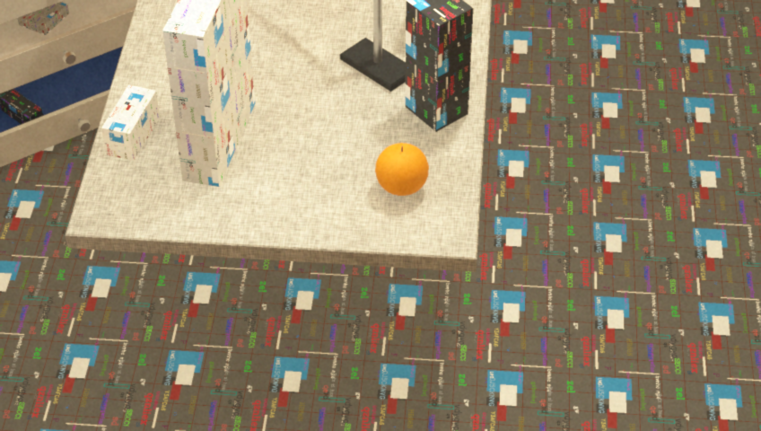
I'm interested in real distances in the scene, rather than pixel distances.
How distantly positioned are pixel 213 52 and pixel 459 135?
42.9cm

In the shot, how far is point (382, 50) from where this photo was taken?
2533mm

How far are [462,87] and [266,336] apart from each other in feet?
3.068

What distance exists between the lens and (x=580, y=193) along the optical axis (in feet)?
11.233

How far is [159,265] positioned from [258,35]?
84.3 centimetres

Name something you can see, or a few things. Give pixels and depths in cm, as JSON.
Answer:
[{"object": "box", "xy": [209, 83], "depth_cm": 220.3}]

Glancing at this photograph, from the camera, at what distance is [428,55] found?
2333mm

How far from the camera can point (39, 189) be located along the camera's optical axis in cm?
343.9

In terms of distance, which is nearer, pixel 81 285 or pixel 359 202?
pixel 359 202

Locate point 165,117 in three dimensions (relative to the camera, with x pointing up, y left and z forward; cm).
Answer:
(15.2, 33.2, 244.8)

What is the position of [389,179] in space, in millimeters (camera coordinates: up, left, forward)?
(52, -12, 2282)

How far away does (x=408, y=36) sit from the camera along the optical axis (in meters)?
2.353

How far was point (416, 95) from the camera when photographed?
2.416 metres

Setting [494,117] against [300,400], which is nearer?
[300,400]

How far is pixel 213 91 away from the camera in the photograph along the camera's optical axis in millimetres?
2226

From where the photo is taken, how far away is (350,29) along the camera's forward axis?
8.515ft

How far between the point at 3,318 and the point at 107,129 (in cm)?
96.7

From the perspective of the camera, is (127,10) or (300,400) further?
(127,10)
